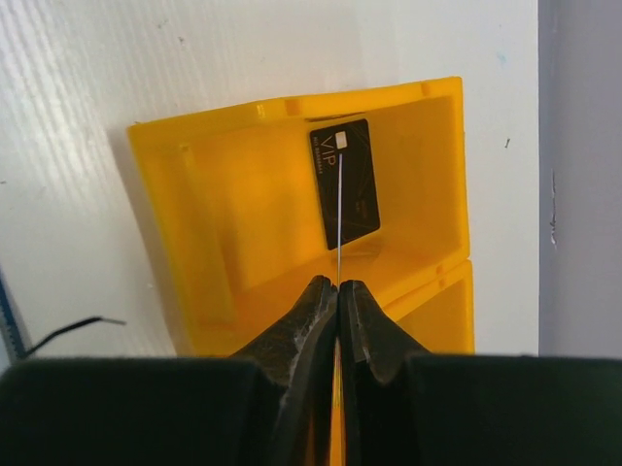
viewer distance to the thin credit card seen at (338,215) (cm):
30
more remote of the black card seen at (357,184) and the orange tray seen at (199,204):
black card
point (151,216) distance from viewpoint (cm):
23
